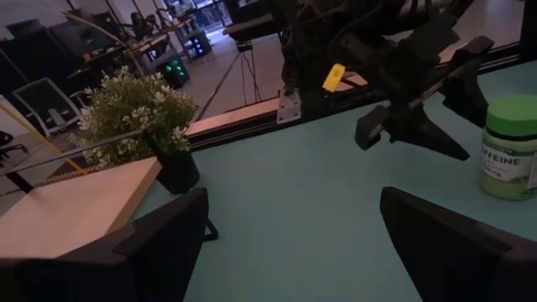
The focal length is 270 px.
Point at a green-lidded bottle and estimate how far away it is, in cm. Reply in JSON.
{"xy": [509, 133], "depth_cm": 23.3}
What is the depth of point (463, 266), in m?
0.07
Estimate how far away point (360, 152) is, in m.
0.41
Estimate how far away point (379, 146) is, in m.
0.41
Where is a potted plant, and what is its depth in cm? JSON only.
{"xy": [137, 104], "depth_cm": 38.1}
